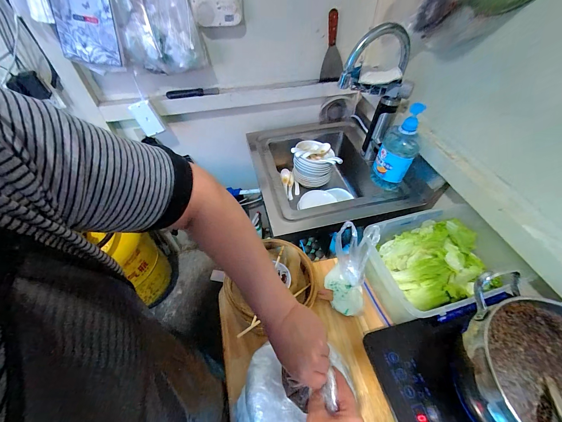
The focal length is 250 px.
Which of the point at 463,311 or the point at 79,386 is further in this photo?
the point at 463,311

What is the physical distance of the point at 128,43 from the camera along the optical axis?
0.605 m

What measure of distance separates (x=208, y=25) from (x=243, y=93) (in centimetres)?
22.8

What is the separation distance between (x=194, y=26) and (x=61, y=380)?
2.447 feet

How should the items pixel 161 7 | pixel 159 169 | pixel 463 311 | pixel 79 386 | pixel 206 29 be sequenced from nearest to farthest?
pixel 79 386
pixel 159 169
pixel 463 311
pixel 161 7
pixel 206 29

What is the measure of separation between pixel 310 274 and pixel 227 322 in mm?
206

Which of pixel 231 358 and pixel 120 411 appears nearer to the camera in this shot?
pixel 120 411

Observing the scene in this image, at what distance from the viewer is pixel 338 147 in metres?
1.125

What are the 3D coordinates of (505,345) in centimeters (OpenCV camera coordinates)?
(35.2, 21.1, 38.9)

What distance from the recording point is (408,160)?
27.54 inches

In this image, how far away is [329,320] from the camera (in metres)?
0.534

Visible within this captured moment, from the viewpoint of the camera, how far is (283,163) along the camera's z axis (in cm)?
110.2

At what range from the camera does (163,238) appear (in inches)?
54.28

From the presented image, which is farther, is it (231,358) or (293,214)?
(293,214)

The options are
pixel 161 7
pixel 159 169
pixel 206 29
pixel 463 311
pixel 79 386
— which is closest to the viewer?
pixel 79 386

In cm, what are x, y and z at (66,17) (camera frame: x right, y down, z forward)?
(-45.4, -40.9, 52.5)

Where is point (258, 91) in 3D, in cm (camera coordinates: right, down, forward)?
(-8.6, -44.9, 93.0)

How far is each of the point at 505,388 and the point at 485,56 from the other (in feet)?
2.144

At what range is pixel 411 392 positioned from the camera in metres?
0.418

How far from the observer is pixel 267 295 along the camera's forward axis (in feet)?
1.091

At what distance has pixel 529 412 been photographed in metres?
0.339

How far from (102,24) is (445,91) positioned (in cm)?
86.1

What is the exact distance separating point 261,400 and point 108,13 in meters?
0.801
